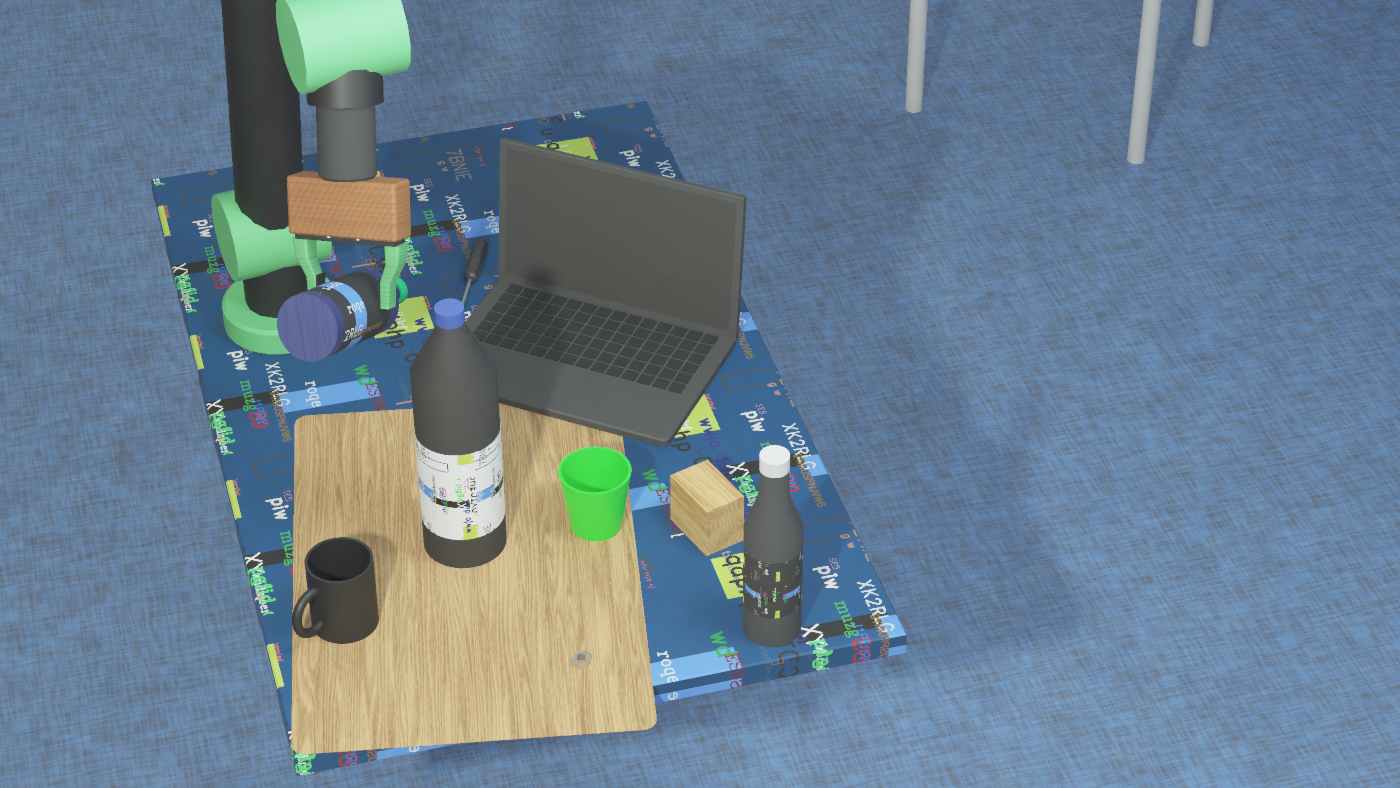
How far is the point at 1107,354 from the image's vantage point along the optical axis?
4492mm

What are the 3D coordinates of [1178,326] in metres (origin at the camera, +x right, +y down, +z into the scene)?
(0.717, -0.101, 4.544)

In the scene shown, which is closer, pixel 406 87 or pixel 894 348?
pixel 894 348

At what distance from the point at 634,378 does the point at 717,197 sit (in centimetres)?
22.4

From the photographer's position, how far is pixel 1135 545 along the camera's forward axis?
4.163 m

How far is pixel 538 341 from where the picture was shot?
11.370 ft

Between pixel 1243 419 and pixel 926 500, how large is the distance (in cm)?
49.9

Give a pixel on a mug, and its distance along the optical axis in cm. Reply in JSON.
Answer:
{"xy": [339, 592], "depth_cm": 305.3}

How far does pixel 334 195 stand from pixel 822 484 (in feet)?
2.037

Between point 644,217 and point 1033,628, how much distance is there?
3.073ft

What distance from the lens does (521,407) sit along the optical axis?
11.113 feet

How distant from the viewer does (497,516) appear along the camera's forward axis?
316.9 centimetres

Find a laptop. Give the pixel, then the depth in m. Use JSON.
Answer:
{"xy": [610, 291], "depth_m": 3.506}

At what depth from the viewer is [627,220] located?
11.311ft

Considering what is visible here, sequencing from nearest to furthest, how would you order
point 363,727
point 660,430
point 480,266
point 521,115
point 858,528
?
point 363,727
point 660,430
point 480,266
point 858,528
point 521,115

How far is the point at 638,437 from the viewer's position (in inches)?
131.59

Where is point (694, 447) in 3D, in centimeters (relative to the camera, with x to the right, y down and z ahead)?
(-0.6, 5.9, 333.9)

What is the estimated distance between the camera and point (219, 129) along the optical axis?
4959 mm

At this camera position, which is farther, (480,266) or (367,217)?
(480,266)
